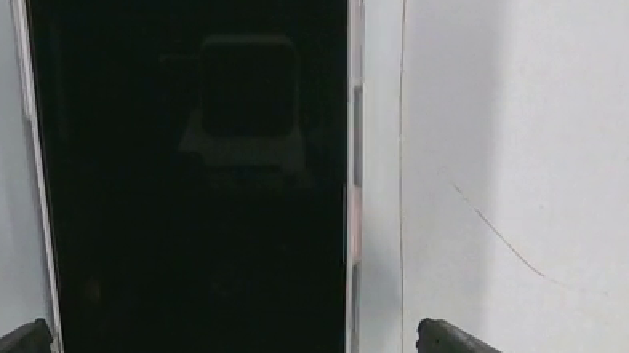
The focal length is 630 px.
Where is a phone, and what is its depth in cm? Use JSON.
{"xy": [192, 87], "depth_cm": 13.7}
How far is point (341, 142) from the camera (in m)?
0.14
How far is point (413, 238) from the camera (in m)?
0.15
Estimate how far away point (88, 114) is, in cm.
13.8
